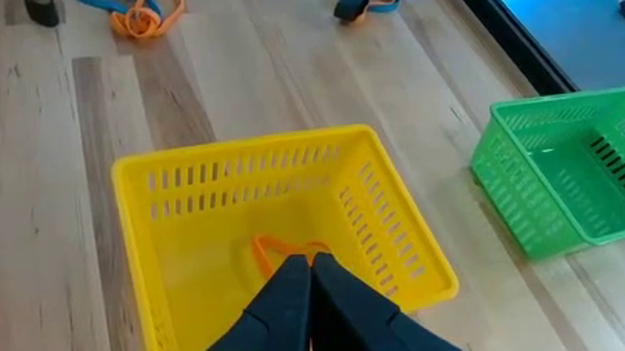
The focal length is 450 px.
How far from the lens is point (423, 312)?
0.280 metres

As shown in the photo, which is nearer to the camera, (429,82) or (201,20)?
(201,20)

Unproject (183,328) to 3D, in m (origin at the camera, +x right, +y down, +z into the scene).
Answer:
(-0.069, 0.082, 0.231)

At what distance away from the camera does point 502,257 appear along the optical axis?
0.322 metres

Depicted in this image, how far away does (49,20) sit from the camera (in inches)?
12.93

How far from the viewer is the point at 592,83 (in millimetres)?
2185

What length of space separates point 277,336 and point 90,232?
22.3 cm

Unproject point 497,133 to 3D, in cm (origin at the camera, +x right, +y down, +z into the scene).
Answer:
(12.6, -2.9, 32.3)

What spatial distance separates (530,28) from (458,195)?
2.344 m

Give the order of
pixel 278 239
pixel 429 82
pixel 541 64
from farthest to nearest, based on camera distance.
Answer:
pixel 541 64 > pixel 429 82 > pixel 278 239

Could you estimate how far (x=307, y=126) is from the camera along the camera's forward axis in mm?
344

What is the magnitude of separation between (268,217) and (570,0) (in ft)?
9.535

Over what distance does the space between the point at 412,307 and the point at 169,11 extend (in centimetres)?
30.8

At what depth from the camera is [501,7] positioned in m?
0.491

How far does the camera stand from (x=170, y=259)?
25.0 centimetres

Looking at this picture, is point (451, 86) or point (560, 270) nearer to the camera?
point (560, 270)

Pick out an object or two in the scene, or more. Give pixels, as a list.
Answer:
- orange band [291, 250]

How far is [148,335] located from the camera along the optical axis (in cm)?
17.3
